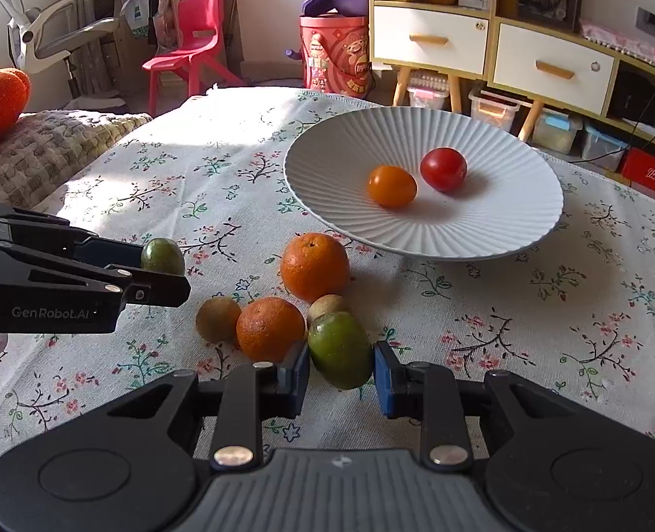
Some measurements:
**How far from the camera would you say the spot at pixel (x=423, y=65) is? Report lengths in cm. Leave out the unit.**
100.8

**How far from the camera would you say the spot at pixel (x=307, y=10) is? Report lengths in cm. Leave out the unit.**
104.3

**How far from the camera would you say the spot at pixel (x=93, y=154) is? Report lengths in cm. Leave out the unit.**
39.8

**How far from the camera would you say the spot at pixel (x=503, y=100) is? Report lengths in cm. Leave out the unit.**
100.0

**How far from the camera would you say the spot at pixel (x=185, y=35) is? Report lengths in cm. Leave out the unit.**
127.3

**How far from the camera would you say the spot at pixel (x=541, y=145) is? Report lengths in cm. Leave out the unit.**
102.7

